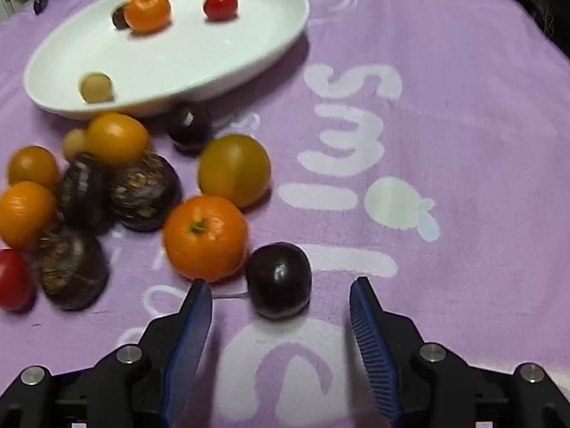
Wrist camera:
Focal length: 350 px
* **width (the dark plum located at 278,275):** 3 cm
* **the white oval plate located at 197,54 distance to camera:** 26 cm
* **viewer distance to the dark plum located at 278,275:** 13 cm
